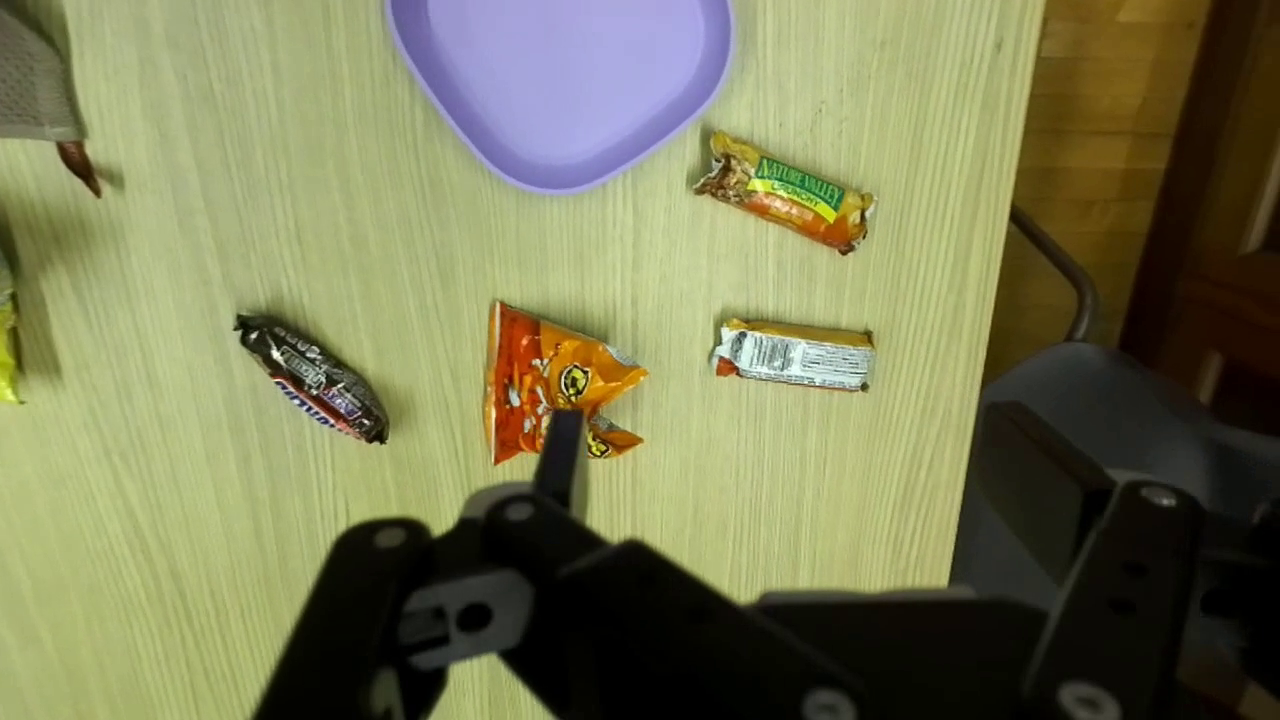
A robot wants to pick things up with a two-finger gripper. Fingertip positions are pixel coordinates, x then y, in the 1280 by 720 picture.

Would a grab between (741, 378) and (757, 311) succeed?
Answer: Yes

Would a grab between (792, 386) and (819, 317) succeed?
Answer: Yes

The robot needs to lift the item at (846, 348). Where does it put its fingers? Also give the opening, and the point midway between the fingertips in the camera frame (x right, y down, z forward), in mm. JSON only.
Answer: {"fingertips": [[783, 386], [801, 312]], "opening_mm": 60, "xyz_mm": [110, -1, 550]}

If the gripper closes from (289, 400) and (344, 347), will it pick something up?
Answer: Yes

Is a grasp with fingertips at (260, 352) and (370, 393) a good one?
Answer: No

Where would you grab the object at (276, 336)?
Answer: [[284, 411], [349, 334]]

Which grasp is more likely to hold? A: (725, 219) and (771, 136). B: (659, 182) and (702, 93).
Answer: A

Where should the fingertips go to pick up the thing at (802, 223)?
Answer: [[763, 233], [800, 151]]

